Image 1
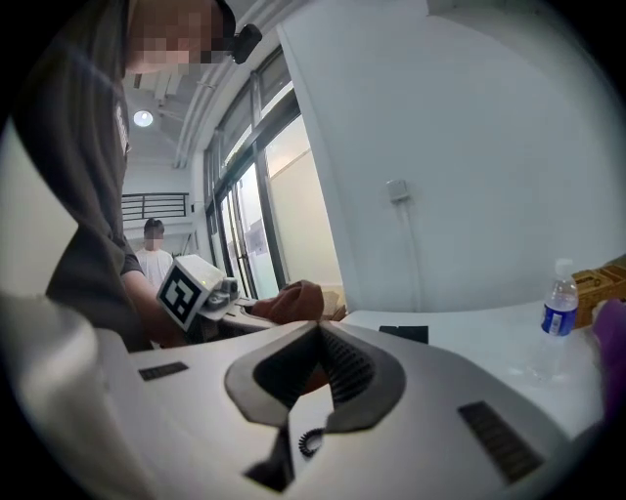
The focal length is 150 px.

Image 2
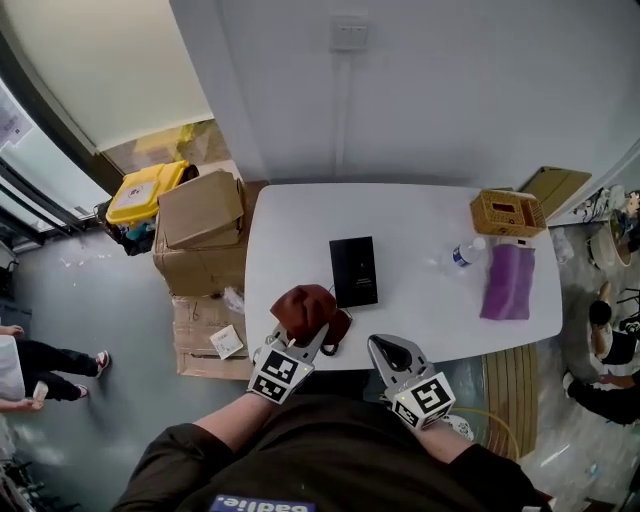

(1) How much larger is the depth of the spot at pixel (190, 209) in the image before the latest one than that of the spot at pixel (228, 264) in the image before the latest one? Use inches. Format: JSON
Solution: {"value_in": 36.4}
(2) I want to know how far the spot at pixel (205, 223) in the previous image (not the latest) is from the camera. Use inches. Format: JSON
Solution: {"value_in": 116.9}
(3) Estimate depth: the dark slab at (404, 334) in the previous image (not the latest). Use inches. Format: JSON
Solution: {"value_in": 11.1}
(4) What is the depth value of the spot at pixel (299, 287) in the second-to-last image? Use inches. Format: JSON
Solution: {"value_in": 8.4}
